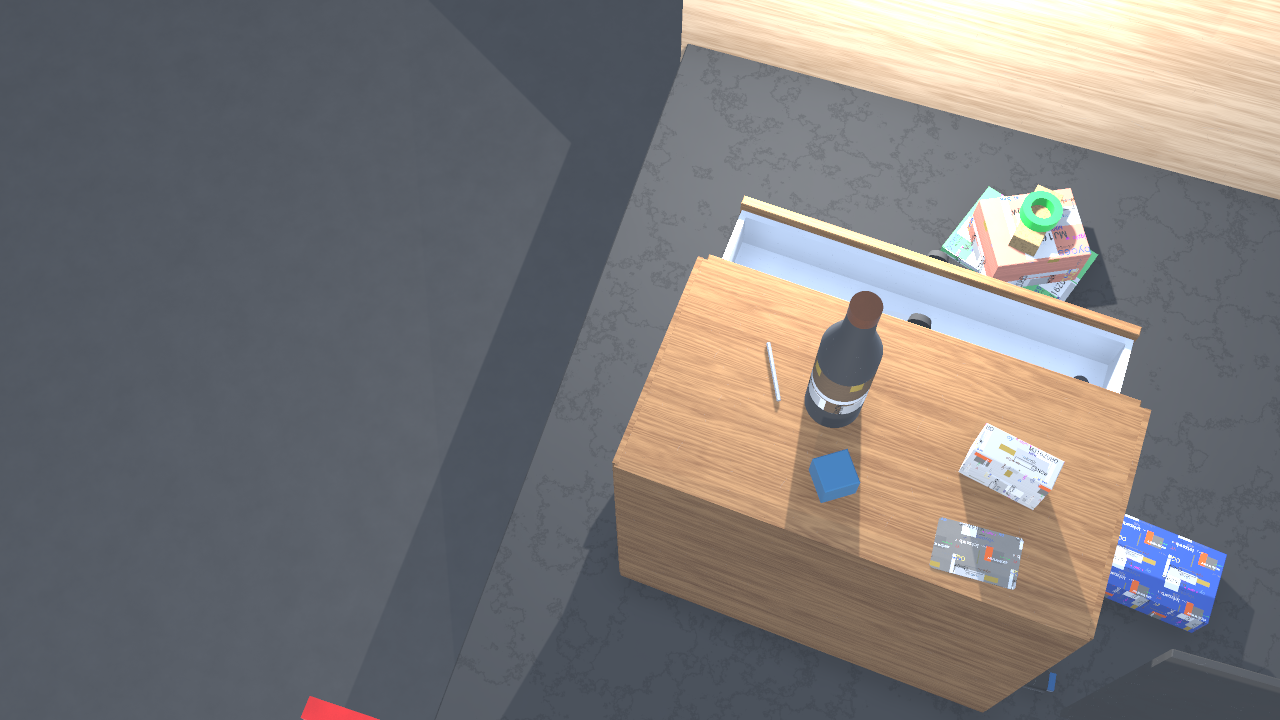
Please determine whether the bottle at 846,364 is closer to the camera than the box at 1017,265. Reply YES or NO. -> YES
How far back from the lens is point 663,295, in m? Answer in a sentence. -> I'd estimate 1.96 meters.
How much distance separates the camera from point 1061,230, in m? Tell me briefly. -> Roughly 1.89 meters.
Assess if point 854,222 is at a larger distance from the camera than point 964,334. Reply YES or NO. -> YES
In terms of distance to the camera, which is greater: point 1123,535 or point 427,112? Answer in a sentence. -> That would be point 427,112.
Point 923,293 — depth, in m? Tell me briefly. -> Roughly 1.63 meters.
